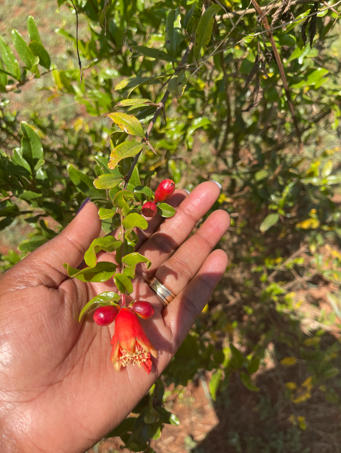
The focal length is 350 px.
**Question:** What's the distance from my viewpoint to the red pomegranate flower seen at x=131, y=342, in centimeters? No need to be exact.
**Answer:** ~19 centimeters

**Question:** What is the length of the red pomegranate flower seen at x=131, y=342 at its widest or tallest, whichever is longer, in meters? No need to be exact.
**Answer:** ~0.04 meters

